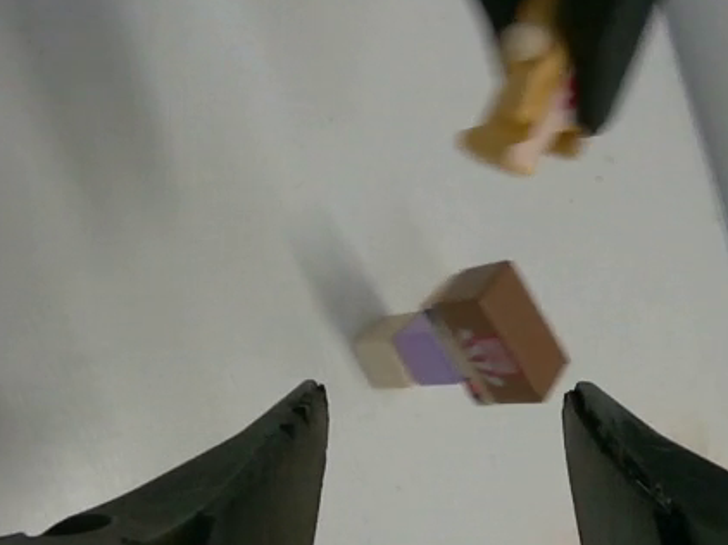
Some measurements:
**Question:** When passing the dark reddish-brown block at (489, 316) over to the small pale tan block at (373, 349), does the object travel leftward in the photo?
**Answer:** yes

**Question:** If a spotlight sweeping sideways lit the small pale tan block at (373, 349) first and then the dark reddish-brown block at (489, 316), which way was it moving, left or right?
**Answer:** right

